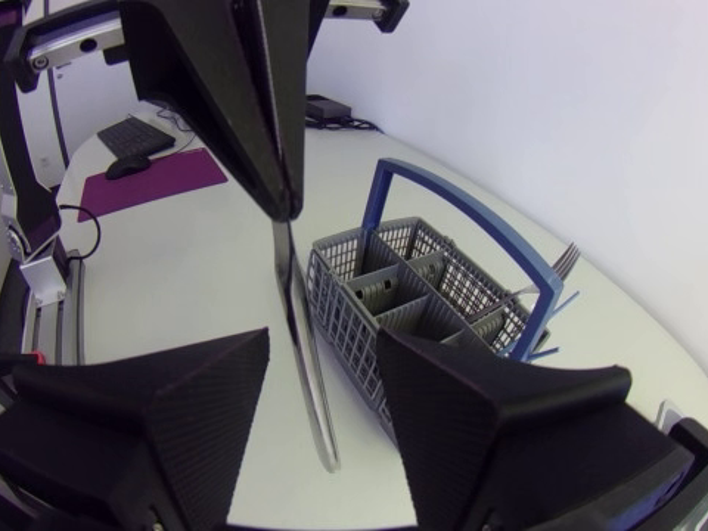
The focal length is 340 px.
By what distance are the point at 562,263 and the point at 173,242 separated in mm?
555

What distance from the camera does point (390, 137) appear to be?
102.3 cm

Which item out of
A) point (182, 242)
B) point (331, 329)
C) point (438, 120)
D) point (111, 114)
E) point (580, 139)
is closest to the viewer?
point (331, 329)

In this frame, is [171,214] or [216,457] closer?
[216,457]

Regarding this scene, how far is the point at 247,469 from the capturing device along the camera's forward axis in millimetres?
262

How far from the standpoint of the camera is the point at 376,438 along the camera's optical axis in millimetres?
307

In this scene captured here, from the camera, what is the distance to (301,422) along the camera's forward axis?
1.024 feet

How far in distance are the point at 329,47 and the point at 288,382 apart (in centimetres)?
125.5

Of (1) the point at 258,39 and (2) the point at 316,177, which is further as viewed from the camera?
(2) the point at 316,177

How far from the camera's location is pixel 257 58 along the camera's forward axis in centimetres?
7.3

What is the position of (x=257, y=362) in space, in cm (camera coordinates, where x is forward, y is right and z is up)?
(11.1, -3.3, -3.4)

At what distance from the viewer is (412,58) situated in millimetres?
838

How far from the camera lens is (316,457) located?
284mm

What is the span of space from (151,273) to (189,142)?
0.592 metres

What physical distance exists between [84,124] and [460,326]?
9.468ft

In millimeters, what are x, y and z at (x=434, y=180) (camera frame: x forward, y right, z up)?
(268, 68, 70)

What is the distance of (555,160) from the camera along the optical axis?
0.620m

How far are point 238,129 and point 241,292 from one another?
0.397m

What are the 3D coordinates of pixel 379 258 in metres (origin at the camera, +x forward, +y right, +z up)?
(0.373, 0.029, 0.007)

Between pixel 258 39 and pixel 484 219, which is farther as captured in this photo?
pixel 484 219

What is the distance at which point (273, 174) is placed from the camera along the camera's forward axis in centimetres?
7.9

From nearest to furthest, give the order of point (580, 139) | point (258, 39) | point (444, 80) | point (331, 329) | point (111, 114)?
1. point (258, 39)
2. point (331, 329)
3. point (580, 139)
4. point (444, 80)
5. point (111, 114)
